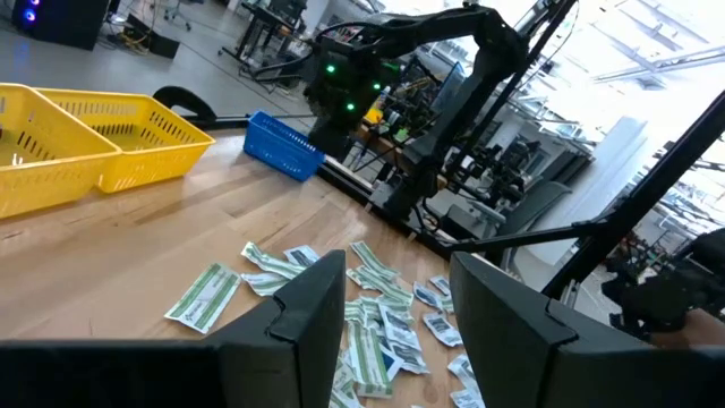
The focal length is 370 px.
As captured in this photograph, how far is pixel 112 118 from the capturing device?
0.430m

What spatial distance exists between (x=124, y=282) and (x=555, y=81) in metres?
4.622

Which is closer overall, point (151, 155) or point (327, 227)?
point (151, 155)

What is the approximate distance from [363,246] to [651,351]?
548mm

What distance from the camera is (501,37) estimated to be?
62.4 cm

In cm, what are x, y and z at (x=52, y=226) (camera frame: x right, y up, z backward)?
(-25.1, -1.5, -29.3)

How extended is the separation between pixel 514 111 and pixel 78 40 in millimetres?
4059

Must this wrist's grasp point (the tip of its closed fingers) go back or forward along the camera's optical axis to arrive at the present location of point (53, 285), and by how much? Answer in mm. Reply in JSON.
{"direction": "forward", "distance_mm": 143}

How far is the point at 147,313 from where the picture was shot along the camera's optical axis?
27.5 centimetres

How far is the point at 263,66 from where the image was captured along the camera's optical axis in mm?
4205

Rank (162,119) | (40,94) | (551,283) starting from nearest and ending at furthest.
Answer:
1. (40,94)
2. (162,119)
3. (551,283)

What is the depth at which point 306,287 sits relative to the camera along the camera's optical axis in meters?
0.078

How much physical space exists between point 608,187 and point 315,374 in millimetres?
4048

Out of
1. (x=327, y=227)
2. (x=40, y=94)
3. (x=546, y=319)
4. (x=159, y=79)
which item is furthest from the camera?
(x=159, y=79)

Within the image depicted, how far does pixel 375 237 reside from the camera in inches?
25.72

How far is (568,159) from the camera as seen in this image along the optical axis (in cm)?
309.1

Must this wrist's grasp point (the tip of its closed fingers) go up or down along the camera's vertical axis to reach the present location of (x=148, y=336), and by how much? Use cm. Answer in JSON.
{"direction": "down", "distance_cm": 7.2}

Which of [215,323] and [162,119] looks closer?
[215,323]

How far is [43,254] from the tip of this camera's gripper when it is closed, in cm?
29.3

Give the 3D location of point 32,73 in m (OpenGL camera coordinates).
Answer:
(-1.877, 0.758, -2.054)

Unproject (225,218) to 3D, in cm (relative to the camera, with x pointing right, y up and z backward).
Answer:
(-16.7, -1.3, -44.1)

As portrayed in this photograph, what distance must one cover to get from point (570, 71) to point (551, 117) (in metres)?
0.529

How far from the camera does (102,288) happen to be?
0.270 meters

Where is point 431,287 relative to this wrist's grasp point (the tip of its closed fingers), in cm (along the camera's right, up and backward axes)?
(9.8, -11.1, -49.0)

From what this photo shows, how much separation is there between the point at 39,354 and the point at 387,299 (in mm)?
464

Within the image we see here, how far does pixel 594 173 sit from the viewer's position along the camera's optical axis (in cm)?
351.7
